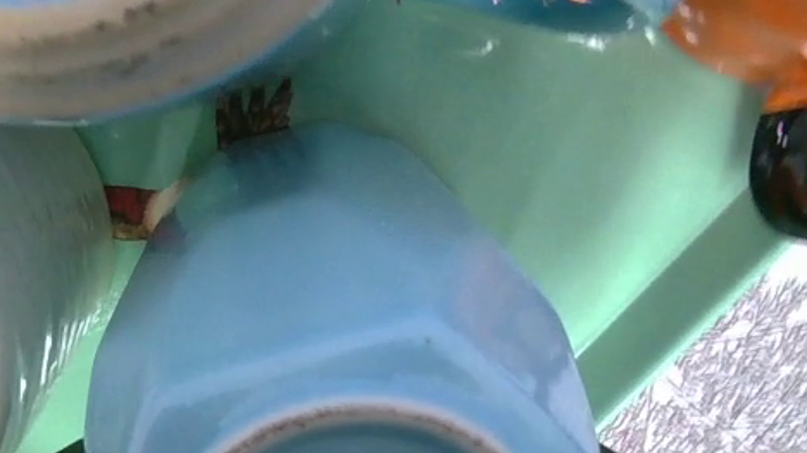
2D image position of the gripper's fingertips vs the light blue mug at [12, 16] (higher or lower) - lower
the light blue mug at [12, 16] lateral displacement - 0.028m to the left
